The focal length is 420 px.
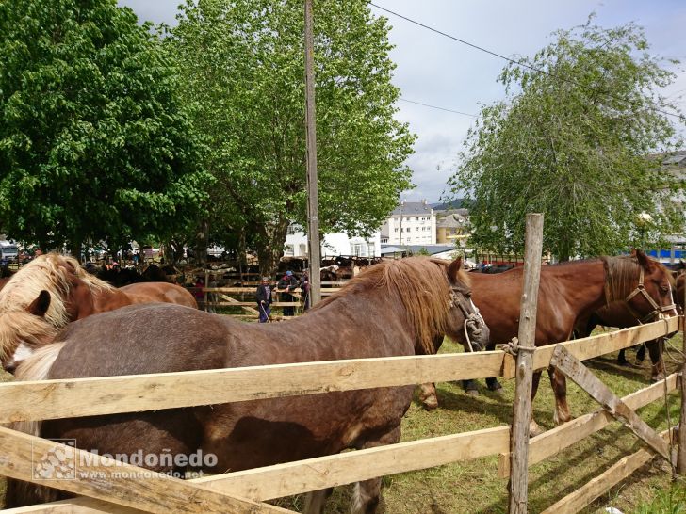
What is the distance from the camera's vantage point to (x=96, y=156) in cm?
1106

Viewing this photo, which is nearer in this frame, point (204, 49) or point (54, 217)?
point (54, 217)

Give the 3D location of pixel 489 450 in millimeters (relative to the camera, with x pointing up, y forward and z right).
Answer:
(-1126, 2420, 852)

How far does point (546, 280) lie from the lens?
19.2 feet

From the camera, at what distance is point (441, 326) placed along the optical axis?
3.68 metres

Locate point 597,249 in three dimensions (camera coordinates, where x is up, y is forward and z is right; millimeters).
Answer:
(217, 12789, 7832)

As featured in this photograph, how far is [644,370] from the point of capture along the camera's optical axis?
26.7ft

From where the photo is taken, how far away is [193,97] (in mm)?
16578

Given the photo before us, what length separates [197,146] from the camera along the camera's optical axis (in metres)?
13.6

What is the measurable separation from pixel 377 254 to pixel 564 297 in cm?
5832

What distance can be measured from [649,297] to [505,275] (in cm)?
184

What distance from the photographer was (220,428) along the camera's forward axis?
2.11m

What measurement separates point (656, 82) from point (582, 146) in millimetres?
3869

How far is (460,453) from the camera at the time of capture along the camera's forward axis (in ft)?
7.59

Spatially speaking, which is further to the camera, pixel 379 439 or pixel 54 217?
pixel 54 217

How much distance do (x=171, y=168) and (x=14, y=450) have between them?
498 inches

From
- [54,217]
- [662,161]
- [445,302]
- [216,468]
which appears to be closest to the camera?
[216,468]

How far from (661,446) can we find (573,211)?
1045 centimetres

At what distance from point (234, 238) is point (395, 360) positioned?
29714 mm

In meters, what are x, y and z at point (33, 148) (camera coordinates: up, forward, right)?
(2.85, 10.89, -8.10)

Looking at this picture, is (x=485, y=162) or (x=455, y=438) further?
(x=485, y=162)

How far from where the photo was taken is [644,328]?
3918 mm

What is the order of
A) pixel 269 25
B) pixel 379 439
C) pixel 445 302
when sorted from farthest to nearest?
pixel 269 25 > pixel 445 302 > pixel 379 439
